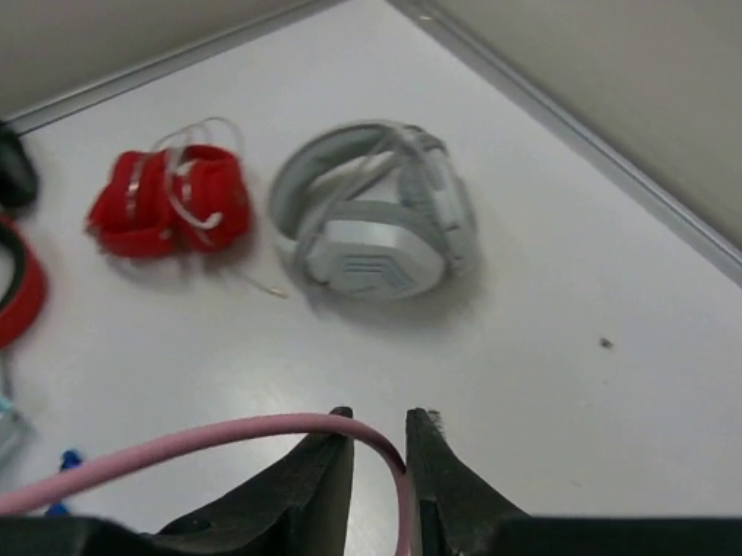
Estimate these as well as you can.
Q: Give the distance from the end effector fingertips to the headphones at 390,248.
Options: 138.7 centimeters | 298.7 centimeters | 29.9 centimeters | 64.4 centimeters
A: 29.9 centimeters
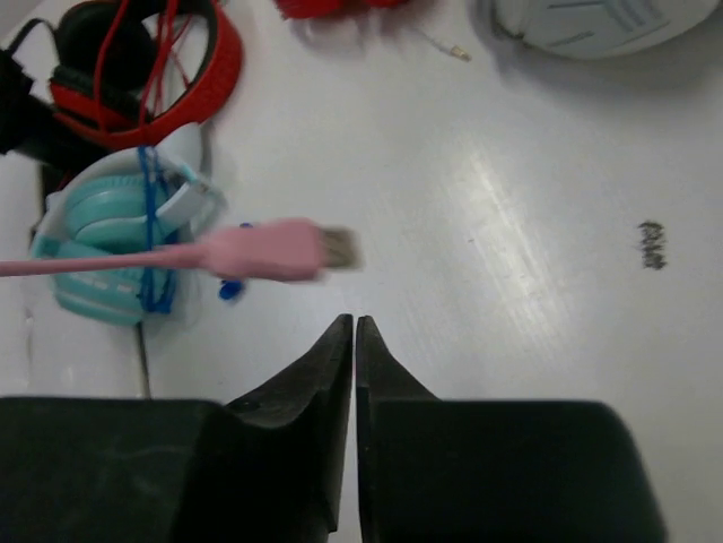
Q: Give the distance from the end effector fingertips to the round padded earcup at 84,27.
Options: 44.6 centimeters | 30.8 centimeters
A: 44.6 centimeters
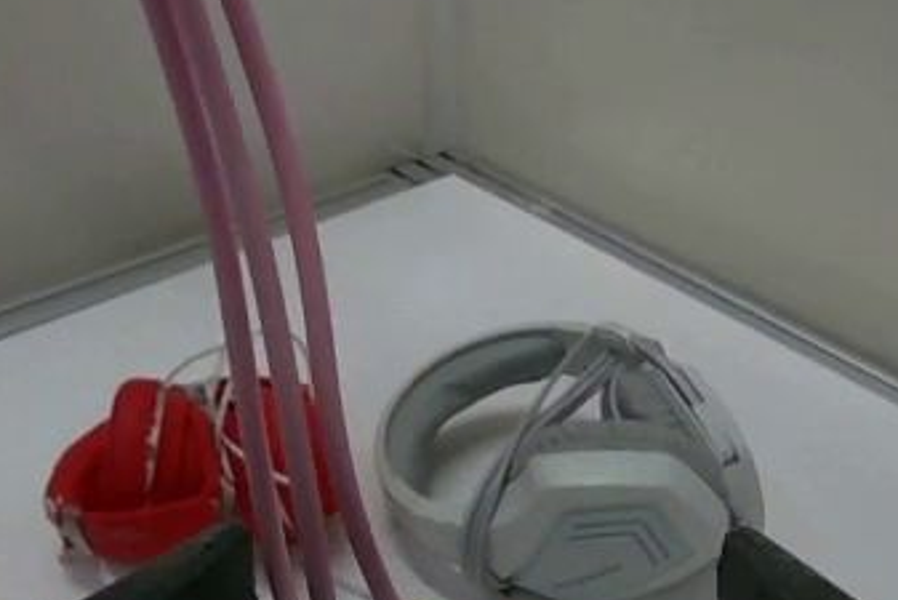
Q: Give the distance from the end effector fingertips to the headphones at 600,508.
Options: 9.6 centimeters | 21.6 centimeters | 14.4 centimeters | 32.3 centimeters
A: 32.3 centimeters
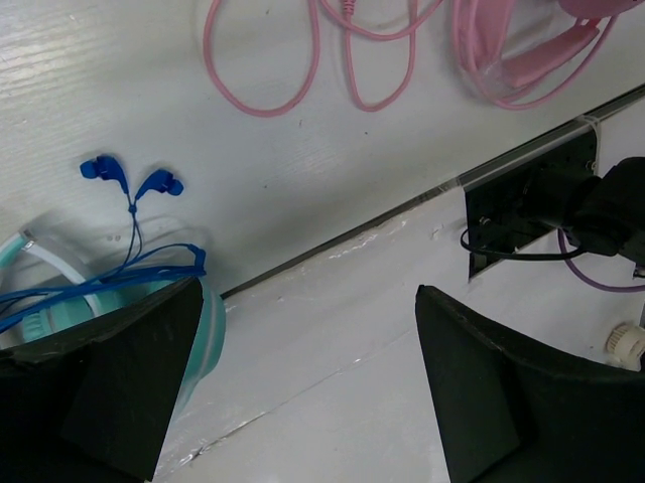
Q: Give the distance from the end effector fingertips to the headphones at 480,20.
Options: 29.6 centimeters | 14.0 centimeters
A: 29.6 centimeters
